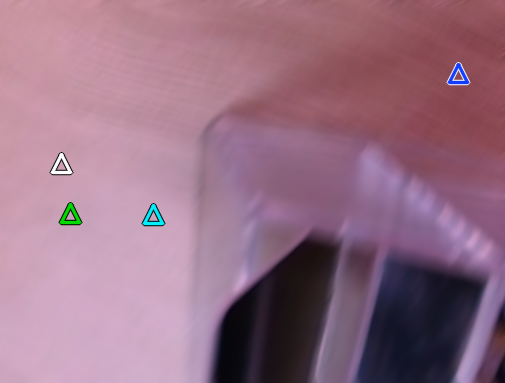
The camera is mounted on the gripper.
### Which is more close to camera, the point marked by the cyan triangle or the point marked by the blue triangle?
The point marked by the blue triangle.

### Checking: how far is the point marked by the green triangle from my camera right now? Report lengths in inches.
5.0 inches.

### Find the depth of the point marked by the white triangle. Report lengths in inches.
4.9 inches.

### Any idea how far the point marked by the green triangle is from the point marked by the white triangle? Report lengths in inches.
0.5 inches.

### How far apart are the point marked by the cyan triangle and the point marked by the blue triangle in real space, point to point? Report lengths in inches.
3.0 inches.

